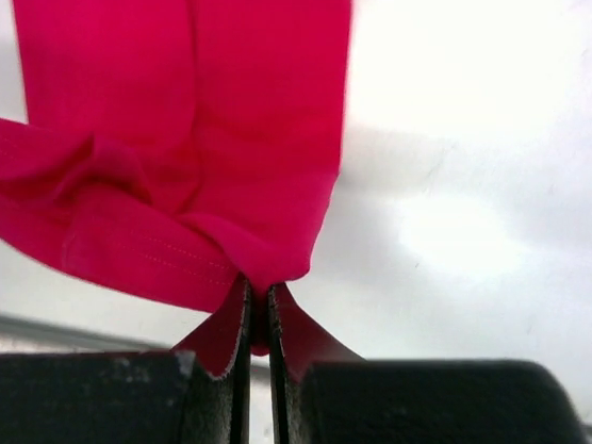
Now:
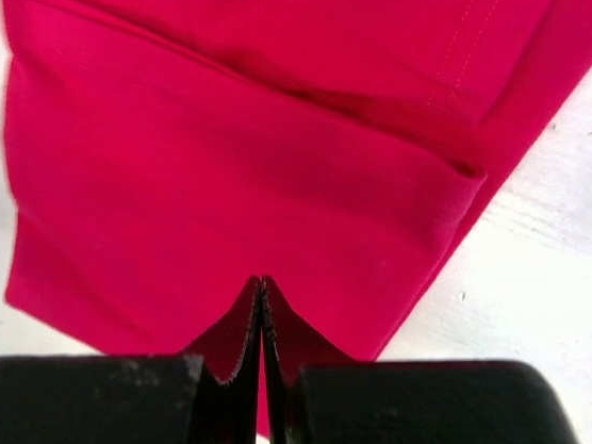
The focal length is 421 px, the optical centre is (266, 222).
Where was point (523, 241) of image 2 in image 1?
out of view
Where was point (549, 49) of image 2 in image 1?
out of view
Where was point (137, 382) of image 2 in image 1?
on the gripper
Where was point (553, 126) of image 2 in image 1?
out of view
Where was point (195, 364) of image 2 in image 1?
on the gripper
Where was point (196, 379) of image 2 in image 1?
on the gripper
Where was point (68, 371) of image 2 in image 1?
on the gripper
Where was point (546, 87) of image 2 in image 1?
out of view
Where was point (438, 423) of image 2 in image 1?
on the gripper
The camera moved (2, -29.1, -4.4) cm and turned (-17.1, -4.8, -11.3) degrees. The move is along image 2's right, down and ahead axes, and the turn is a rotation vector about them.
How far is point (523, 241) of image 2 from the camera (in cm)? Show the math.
Match in image 1: out of view, so can't triangulate
Depth by eye ≈ 17.9 cm
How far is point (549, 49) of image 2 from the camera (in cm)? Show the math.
Match in image 1: out of view, so can't triangulate
Depth by eye ≈ 14.2 cm
